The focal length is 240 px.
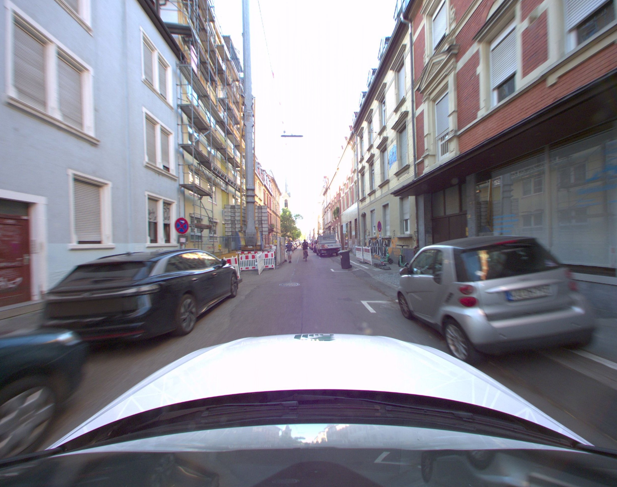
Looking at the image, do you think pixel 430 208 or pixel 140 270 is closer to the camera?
pixel 140 270

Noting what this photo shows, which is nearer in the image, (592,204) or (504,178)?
(592,204)

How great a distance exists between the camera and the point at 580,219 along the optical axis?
512 centimetres

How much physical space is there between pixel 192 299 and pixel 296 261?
603 inches

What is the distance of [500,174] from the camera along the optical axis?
719 cm

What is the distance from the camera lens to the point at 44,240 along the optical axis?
6.22 meters

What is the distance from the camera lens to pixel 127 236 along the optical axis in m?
9.15

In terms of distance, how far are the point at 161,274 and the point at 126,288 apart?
21.6 inches

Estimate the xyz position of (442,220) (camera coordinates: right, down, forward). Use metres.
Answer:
(5.54, -0.95, 9.94)

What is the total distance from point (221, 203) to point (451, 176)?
16828 mm

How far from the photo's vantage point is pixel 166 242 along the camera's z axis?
1152 cm

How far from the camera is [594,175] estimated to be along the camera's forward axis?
14.8 feet

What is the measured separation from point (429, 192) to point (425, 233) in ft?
5.90

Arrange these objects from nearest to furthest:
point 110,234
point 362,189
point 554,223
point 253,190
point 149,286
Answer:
point 149,286, point 554,223, point 110,234, point 253,190, point 362,189

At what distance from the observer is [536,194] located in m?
6.10

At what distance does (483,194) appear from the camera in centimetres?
754

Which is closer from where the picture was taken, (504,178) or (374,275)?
(504,178)

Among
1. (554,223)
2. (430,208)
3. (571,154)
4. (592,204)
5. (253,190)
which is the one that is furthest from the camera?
(253,190)

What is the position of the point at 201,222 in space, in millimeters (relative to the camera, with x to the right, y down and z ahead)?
(-6808, -1304, 15522)

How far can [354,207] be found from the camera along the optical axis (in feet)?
83.4

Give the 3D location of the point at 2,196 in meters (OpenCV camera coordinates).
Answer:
(-6.79, -1.03, 5.46)

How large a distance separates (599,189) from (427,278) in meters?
3.87

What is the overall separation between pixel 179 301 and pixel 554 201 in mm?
8371
